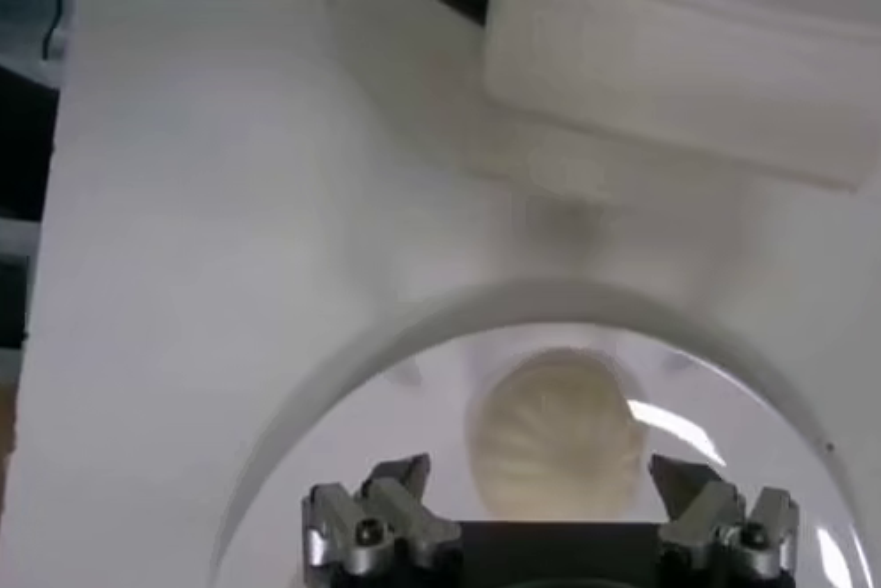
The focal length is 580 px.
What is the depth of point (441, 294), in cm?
29.3
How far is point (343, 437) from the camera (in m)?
0.26
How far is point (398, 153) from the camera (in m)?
0.30
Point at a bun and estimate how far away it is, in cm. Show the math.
Location: (558, 436)
Opposite edges: (466, 433), (645, 433)
Apparent span = 645 - 466 = 179 px
Physical span ~ 8.8 cm
Distance = focal length * physical span / apparent span = 580 * 8.8 / 179 = 28.5 cm
